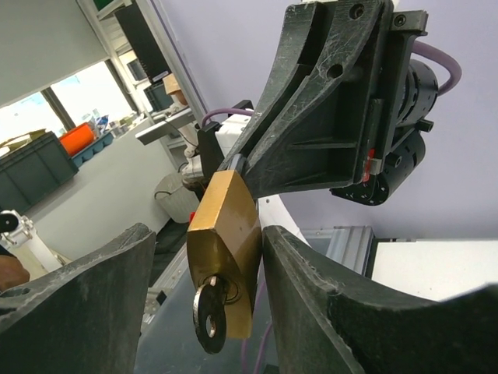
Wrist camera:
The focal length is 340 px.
### How far are the pincers' tips from the dark key at (208,314)?
Around 5.5cm

